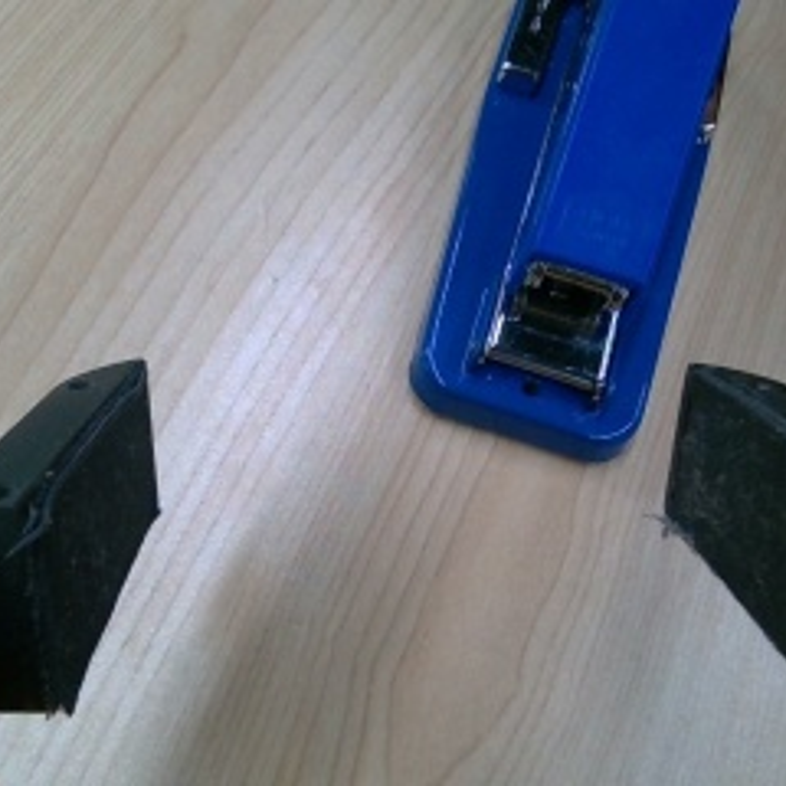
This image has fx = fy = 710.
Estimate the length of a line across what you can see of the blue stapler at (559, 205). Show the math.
True size ≈ 5.2 cm
Opposite edges: (464, 182), (686, 237)
Apparent size = √((686 − 464)² + (237 − 182)²) = 229 px
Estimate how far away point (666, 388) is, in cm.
16.0
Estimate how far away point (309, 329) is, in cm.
16.2
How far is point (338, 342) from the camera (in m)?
0.161
